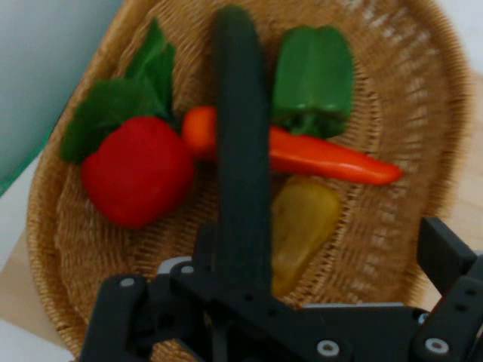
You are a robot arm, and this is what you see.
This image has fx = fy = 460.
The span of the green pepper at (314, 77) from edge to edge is 56 mm.
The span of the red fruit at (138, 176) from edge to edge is 75 mm.
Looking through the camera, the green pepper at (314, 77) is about 331 mm away.
